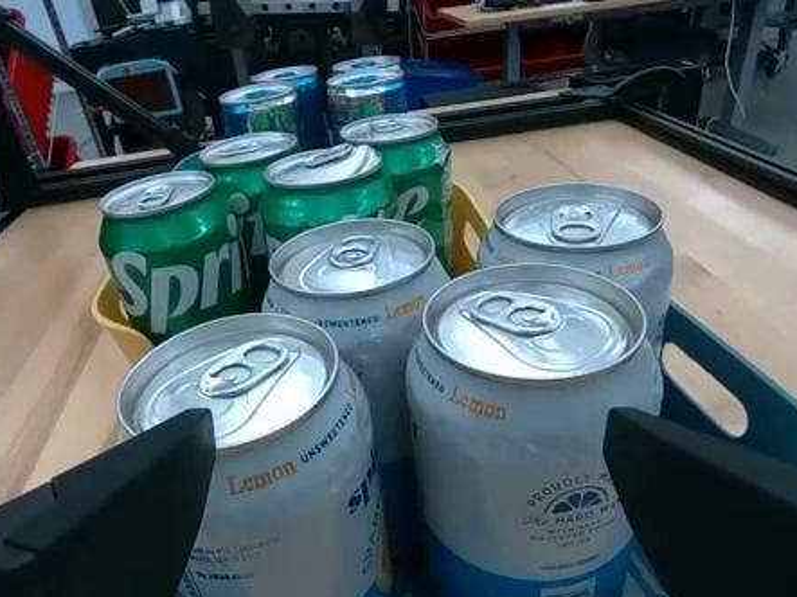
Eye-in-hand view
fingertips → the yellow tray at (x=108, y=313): 22.1 centimeters.
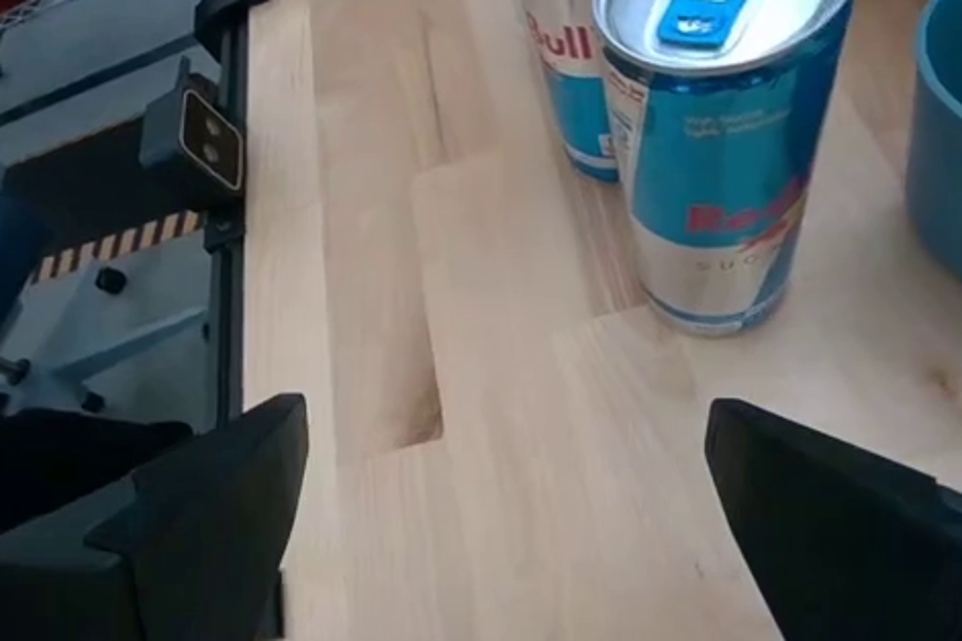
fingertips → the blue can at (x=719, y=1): 9.9 centimeters.
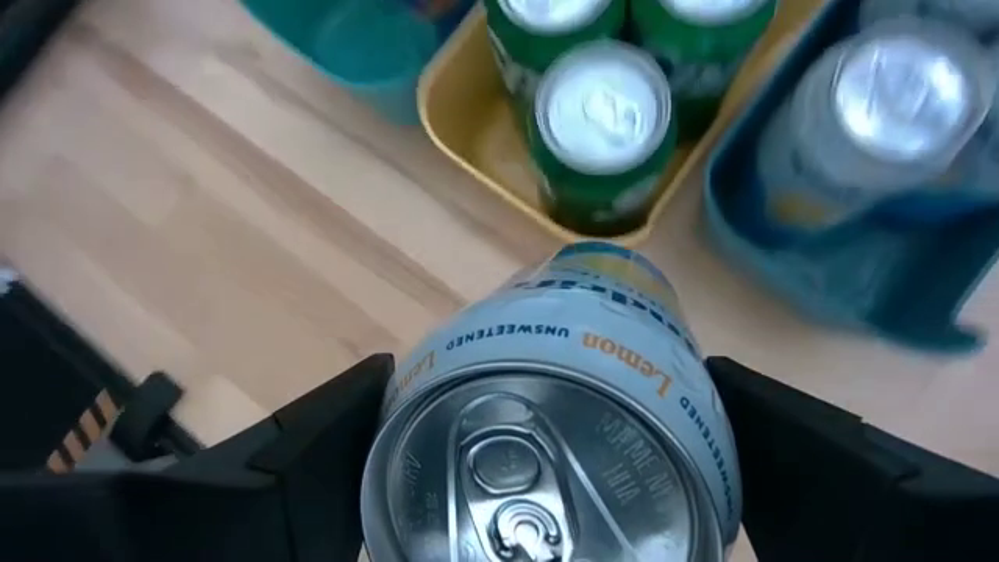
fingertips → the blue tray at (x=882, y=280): 27.9 centimeters.
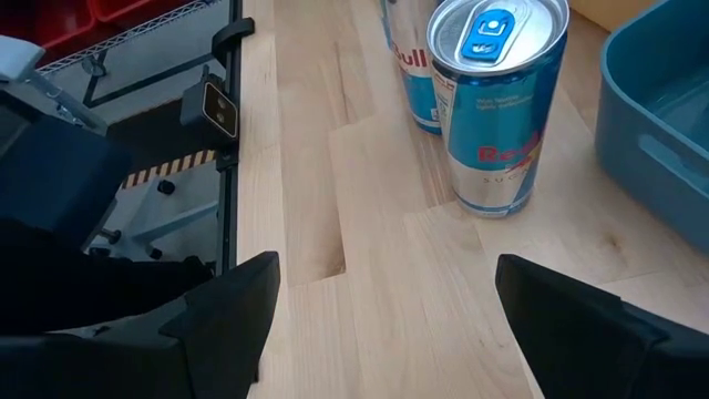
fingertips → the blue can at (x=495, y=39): 9.6 centimeters.
